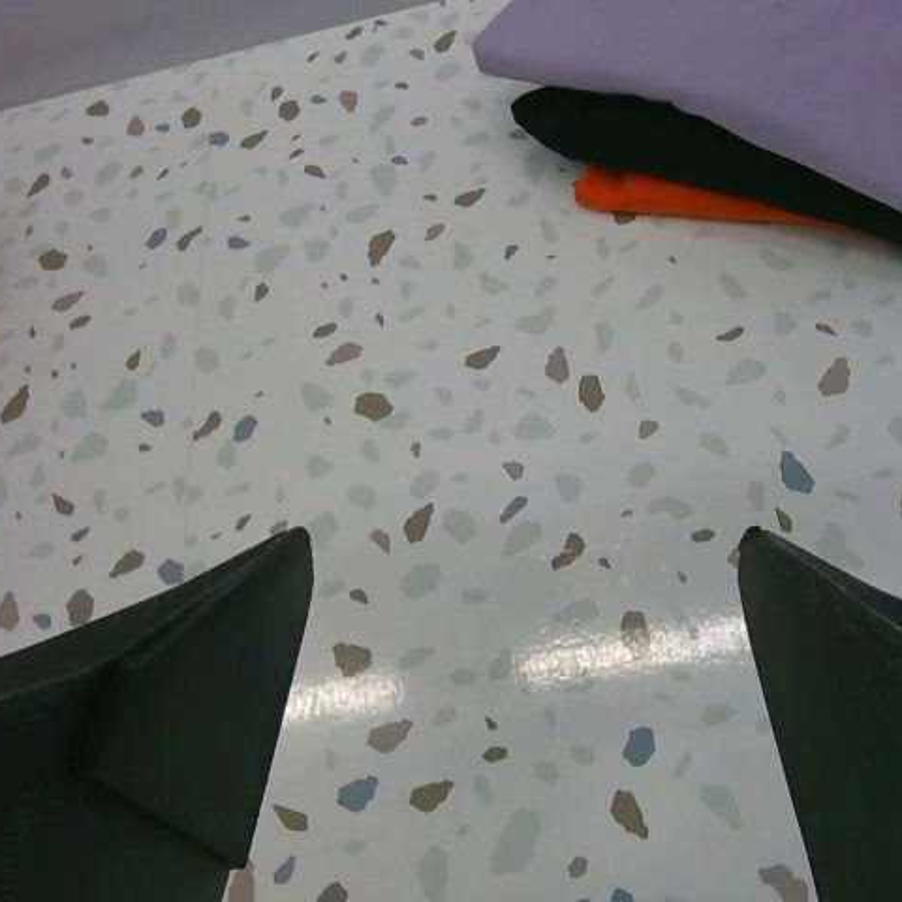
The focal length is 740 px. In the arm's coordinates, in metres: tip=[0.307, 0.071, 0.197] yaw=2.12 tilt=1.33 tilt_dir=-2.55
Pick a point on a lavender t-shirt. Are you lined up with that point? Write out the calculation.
Lavender t-shirt: pixel (876, 93)
Spot straight below the gripper: (604, 689)
Offset right in the image: about 0.136 m
Offset up in the image: about 0.232 m
Image right, in the arm's axes = (cos(yaw), sin(yaw)) = (cos(2.12), sin(2.12)) = (-0.522, 0.853)
Image up, in the arm's axes = (-sin(yaw), cos(yaw)) = (-0.853, -0.522)
Move = offset right * image right + offset up * image up = 0.136 * (-0.522, 0.853) + 0.232 * (-0.853, -0.522) = (-0.269, -0.005) m
Target = tip + move = (0.307, 0.071) + (-0.269, -0.005) = (0.038, 0.066) m
Distance to move = sqrt((-0.269)^2 + (-0.005)^2) = 0.269 m
Lined up (within 0.02 m)? 0.269 >= 0.02, so no
